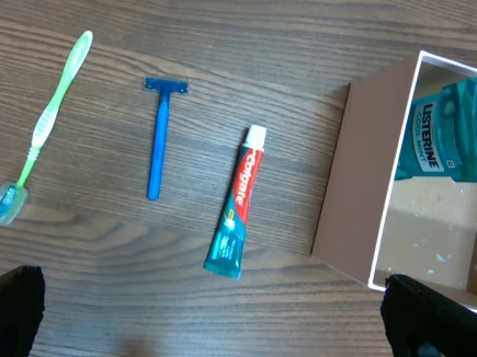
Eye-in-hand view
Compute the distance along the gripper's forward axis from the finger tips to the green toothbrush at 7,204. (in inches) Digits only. 7.1
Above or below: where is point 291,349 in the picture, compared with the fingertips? Below
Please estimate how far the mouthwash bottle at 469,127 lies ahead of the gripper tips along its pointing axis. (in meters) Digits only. 0.157
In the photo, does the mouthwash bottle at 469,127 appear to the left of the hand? No
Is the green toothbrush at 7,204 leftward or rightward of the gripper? left
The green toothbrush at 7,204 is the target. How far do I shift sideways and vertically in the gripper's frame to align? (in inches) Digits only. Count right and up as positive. -6.8, -3.6
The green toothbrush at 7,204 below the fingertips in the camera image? No
